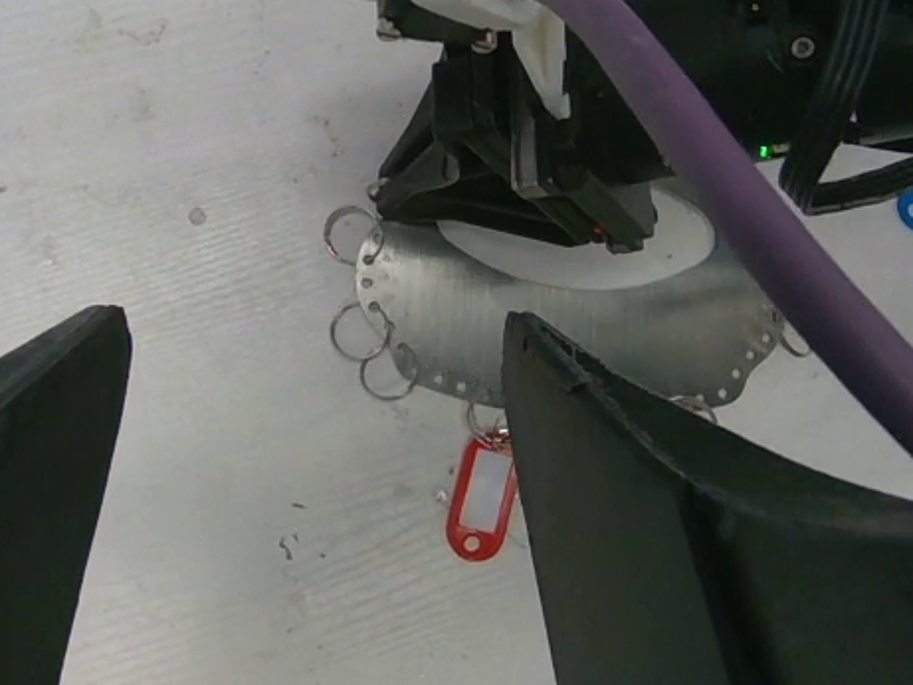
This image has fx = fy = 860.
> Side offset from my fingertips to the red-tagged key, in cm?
5.6 centimetres right
